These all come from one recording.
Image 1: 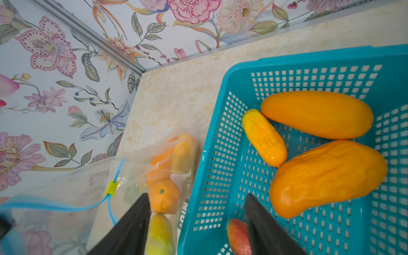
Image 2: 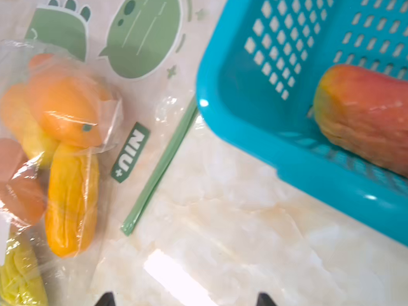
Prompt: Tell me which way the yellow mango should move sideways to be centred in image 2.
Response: right

